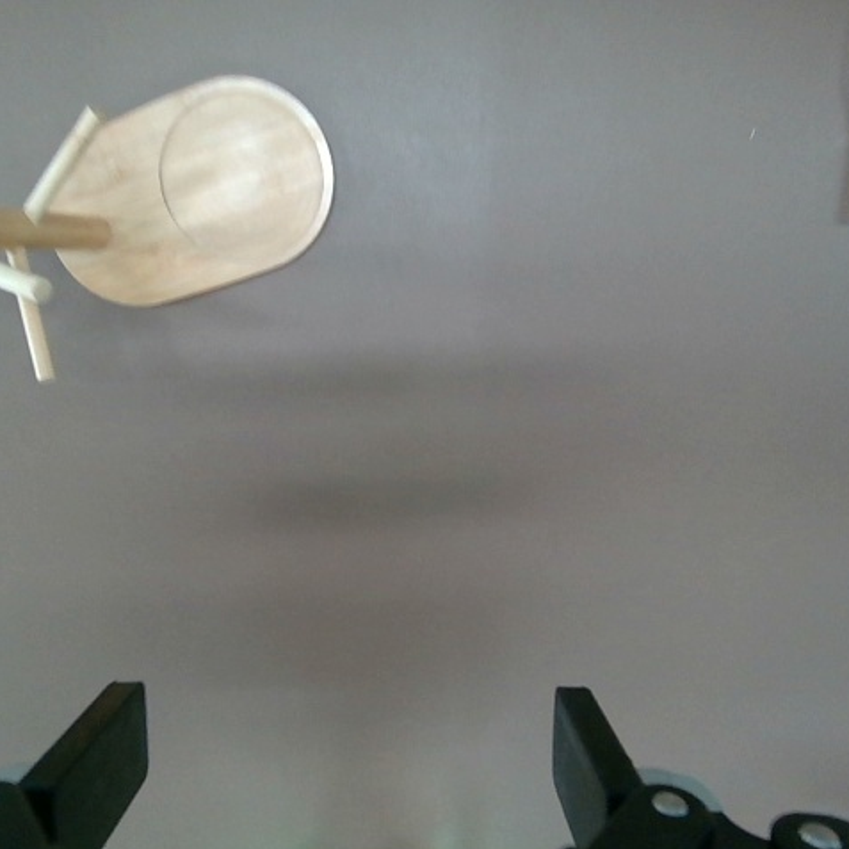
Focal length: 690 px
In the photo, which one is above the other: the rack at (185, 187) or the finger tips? The rack at (185, 187).
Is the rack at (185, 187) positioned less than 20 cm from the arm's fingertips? No.
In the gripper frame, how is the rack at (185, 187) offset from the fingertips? Left: 14.5 cm, up: 21.3 cm, forward: 36.0 cm.
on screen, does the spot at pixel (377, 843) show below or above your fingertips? Below.
